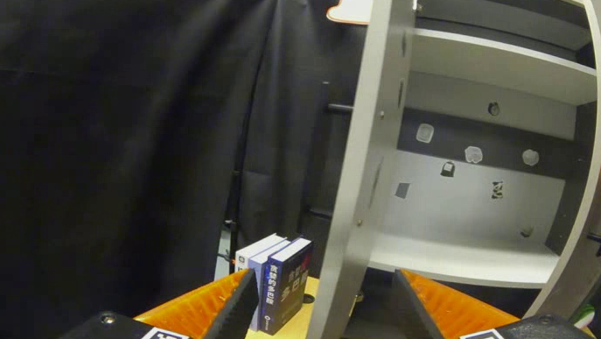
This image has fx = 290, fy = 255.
### camera to the cabinet located at (495,95) distance pls
A. 53.8 centimeters
B. 98.5 centimeters
C. 29.4 centimeters
A

### How far from the camera would you say pixel (211,112) is?
A. 111.5 centimeters
B. 65.1 centimeters
B

### Give me the range from the camera to pixel (440,194).
A. 62.5 centimeters
B. 129.1 centimeters
A

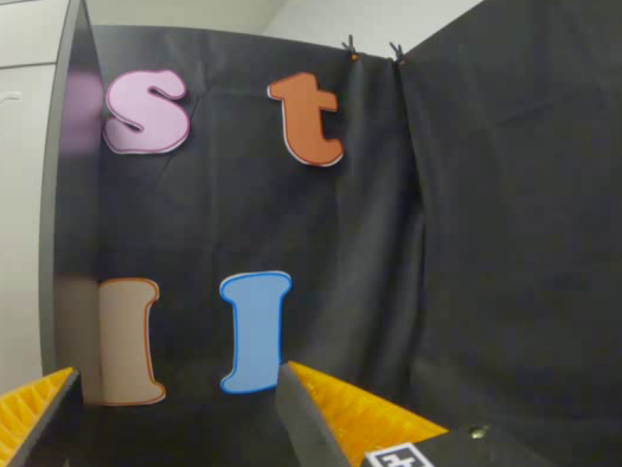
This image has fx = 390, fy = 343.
### camera to pixel (309,151) distance pls
A. 86.4 centimeters
B. 61.4 centimeters
A

### How far from the camera would you say the black cloth wall located at (482,253) is?
A. 24.1 centimeters
B. 78.8 centimeters
C. 13.4 centimeters
D. 43.6 centimeters
B

### Give me the range from the camera to pixel (378,33).
A. 116.6 centimeters
B. 54.2 centimeters
C. 25.2 centimeters
A

